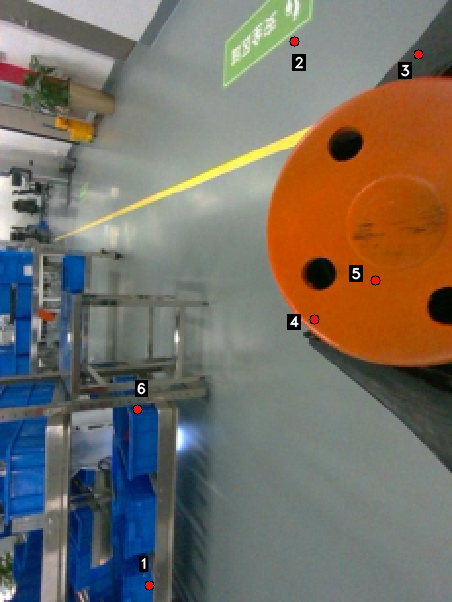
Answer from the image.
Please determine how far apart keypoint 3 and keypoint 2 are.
197.1cm.
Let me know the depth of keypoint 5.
6.6cm.
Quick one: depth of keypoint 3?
6.8cm.
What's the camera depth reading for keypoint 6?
207.5cm.
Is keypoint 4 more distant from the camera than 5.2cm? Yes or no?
Yes.
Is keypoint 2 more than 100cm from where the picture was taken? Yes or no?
Yes.
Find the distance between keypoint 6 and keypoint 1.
102.1cm.
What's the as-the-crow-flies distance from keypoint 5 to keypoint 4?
1.2cm.
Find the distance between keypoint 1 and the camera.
213.3cm.
